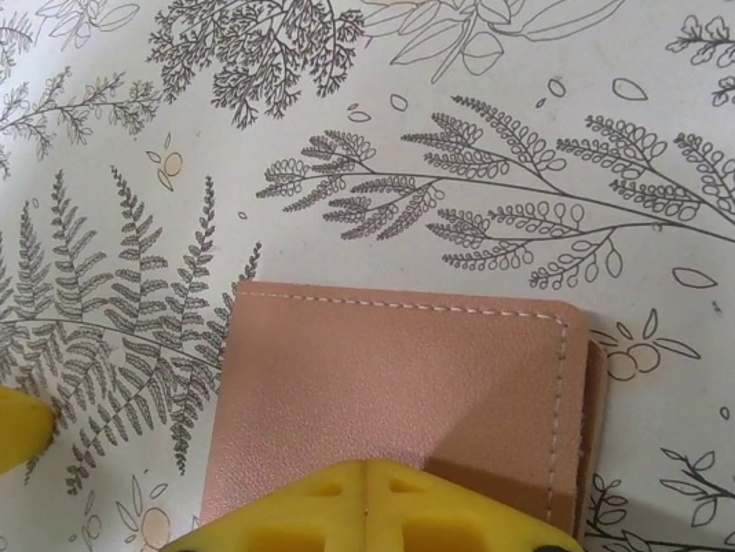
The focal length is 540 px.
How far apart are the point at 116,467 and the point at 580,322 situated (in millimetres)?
128

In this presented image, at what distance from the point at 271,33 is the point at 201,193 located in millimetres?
48

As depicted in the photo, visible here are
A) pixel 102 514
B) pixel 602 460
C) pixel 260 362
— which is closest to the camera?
pixel 602 460

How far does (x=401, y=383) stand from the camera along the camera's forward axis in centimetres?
9.8

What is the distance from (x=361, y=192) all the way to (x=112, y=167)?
0.093m

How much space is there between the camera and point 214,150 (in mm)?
150

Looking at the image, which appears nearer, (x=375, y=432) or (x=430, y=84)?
(x=375, y=432)

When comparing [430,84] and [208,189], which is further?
[208,189]

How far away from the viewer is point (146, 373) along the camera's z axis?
0.482 ft

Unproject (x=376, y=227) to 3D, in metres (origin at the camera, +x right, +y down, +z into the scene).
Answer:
(0.002, -0.011, 0.121)

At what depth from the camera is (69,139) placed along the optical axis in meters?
0.184

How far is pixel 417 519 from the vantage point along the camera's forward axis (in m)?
0.071

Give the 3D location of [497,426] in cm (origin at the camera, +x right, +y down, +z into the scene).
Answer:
(2.2, 2.5, 9.0)

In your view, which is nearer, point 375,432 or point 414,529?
point 414,529

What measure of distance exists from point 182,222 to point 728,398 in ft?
0.434

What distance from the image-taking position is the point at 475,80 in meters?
0.116

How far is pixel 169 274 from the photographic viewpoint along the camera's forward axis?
149mm

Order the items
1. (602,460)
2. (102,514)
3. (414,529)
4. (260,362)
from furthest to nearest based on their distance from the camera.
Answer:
(102,514) > (260,362) > (602,460) > (414,529)

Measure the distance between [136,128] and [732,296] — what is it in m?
0.162

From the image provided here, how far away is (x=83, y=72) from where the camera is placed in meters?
0.187

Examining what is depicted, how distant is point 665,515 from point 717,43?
81 millimetres

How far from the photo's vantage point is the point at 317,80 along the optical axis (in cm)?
13.7

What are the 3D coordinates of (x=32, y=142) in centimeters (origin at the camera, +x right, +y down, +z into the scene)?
(-12.4, -4.9, 19.5)
